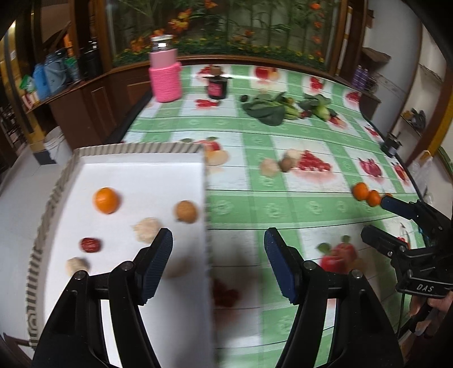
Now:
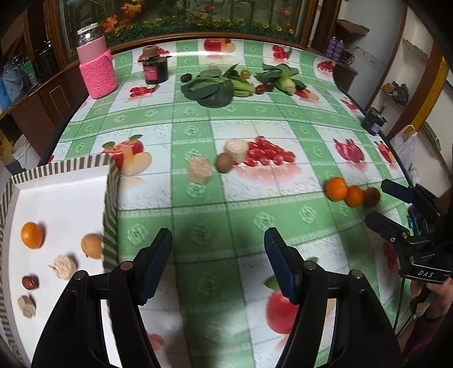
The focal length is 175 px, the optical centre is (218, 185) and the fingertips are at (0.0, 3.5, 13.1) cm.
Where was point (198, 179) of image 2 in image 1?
[268, 174]
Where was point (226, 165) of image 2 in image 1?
[288, 166]
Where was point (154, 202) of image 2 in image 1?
[235, 186]
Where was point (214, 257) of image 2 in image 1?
[283, 227]
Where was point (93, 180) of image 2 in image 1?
[179, 164]
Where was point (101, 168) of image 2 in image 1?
[191, 155]
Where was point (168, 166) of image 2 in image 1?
[243, 163]
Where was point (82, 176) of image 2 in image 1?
[168, 159]
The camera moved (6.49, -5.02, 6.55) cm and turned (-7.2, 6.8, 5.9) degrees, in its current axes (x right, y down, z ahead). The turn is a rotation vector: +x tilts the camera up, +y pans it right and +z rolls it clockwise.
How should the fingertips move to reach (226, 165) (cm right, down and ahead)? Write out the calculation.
Match in image 1: (288, 166)
Lens distortion: too large to triangulate
Depth by eye ≈ 20.0 cm
Right of the camera = (x - centre x) · depth / focal length = (226 - 218) · 20.0 / 175 = 0.9 cm
Down from the camera = (y - centre y) · depth / focal length = (165 - 185) · 20.0 / 175 = -2.3 cm
From the fingertips = (right, down, depth) - fingertips = (0.9, -2.3, 20.0) - (0.0, 3.5, 13.1) = (0.9, -5.8, 6.9) cm
Would the fingertips close on that exact spot? no
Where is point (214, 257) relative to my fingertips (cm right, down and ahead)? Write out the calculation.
Match in image 1: (283, 227)
Lens distortion: small
Without the rotation = (283, 227) rotated by (7.2, -6.8, -5.9) degrees = (262, 198)
Disparity in y = 198 - 257 = -59 px
Pixels from centre = 198 - 185 = 13 px
Depth = (focal length · move down - pixels from centre · move ahead) / disparity = (175 · (-5.02) - 13 · 6.55) / (-59) = (-878.5 - 85.15) / (-59) = -963.65 / (-59) = 16.3 cm
Right of the camera ≈ -0.4 cm
Down from the camera ≈ 7.2 cm
From the fingertips = (right, down, depth) - fingertips = (-0.4, 7.2, 16.3) - (0.0, 3.5, 13.1) = (-0.4, 3.7, 3.2) cm
Would the fingertips close on that exact spot? no
